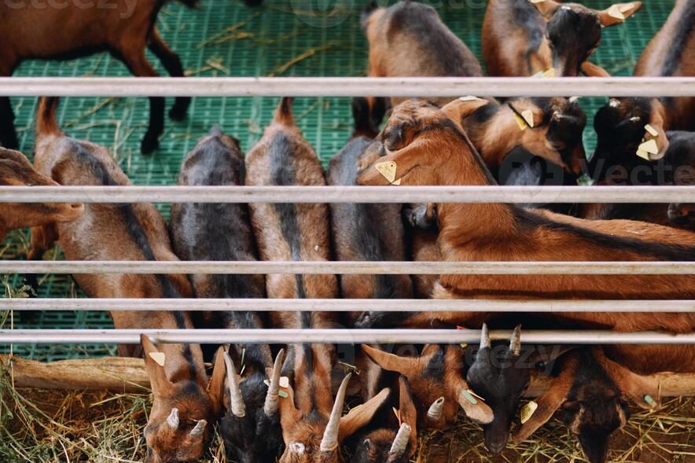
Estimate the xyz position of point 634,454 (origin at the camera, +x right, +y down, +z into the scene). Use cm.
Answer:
(131, 102, 459)

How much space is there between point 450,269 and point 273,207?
4.83ft

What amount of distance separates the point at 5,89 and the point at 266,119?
340 centimetres

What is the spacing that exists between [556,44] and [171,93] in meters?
2.93

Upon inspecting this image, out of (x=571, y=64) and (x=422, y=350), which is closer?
(x=422, y=350)

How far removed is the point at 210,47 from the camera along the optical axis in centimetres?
707

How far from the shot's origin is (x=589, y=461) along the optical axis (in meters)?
4.40

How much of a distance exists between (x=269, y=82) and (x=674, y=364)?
2586 mm

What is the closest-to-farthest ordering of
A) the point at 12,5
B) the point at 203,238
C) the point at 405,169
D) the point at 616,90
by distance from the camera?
the point at 616,90
the point at 405,169
the point at 203,238
the point at 12,5

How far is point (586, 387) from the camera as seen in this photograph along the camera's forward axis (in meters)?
4.14

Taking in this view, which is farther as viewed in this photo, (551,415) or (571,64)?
(571,64)

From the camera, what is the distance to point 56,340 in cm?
415

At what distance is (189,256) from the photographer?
16.2 feet

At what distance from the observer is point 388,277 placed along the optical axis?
4779 mm

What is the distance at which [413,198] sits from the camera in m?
3.39

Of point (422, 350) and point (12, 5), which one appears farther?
point (12, 5)

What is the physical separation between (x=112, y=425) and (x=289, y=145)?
1686 mm

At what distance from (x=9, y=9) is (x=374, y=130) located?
2.25 metres

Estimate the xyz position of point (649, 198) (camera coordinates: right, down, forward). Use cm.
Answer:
(102, -11, 336)

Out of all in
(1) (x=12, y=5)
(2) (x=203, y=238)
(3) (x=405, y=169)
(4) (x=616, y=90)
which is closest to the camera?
(4) (x=616, y=90)

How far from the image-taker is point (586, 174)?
5473 mm

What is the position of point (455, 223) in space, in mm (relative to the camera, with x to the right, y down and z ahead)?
(477, -35, 4427)

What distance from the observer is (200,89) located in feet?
10.2
